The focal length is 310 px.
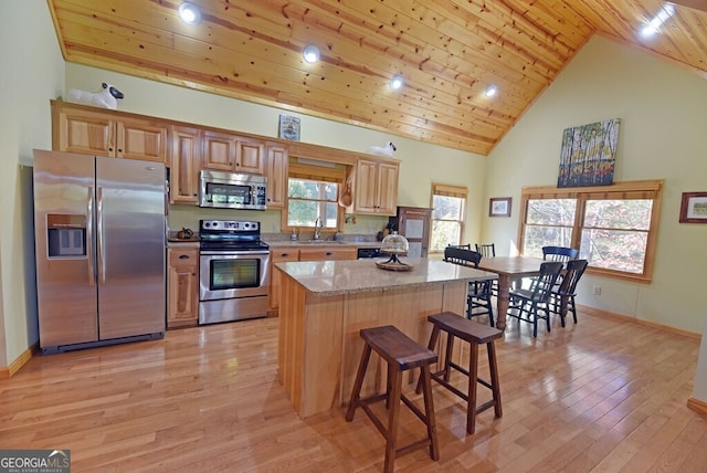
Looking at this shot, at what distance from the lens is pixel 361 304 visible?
2.10 meters

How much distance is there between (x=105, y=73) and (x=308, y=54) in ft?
7.23

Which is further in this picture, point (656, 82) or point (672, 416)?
point (656, 82)

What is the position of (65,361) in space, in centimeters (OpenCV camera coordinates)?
(-240, 104, 255)

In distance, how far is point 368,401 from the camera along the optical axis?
2.02 meters

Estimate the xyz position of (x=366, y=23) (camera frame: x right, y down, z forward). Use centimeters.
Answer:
(14, -241, 347)

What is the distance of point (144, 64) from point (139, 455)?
3720 mm

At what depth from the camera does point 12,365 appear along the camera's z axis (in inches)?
91.0

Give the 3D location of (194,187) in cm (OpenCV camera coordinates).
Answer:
(-184, -57, 356)

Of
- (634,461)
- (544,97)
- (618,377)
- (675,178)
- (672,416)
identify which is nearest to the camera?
(634,461)

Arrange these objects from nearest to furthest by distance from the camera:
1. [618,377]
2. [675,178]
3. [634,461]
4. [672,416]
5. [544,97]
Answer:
[634,461] < [672,416] < [618,377] < [675,178] < [544,97]

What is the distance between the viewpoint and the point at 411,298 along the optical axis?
2301 millimetres

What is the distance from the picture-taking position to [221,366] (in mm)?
2592

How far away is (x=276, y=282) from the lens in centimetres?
382

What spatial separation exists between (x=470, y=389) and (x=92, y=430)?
7.50 ft

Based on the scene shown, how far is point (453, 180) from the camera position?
6.01m

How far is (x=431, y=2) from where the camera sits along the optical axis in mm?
3389

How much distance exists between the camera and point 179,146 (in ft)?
11.1

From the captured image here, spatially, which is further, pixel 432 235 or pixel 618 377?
pixel 432 235

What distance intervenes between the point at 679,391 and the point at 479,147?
4.74 m

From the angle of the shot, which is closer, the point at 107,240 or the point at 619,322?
the point at 107,240

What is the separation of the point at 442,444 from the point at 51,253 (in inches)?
132

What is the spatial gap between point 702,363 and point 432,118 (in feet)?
14.1
